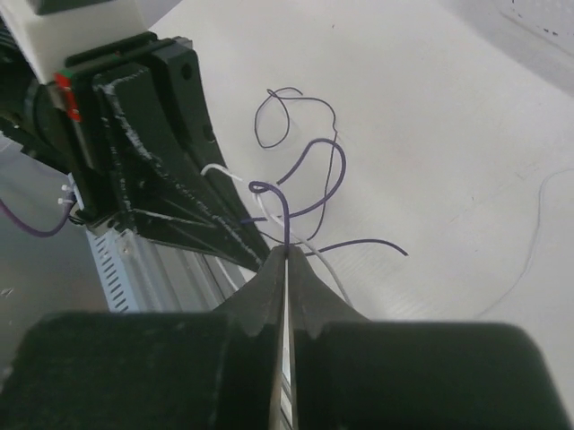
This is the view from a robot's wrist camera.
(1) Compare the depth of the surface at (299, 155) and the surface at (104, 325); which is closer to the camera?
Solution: The surface at (104, 325).
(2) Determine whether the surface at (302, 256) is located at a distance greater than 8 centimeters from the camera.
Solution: Yes.
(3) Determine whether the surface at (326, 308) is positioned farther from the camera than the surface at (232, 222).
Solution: No.
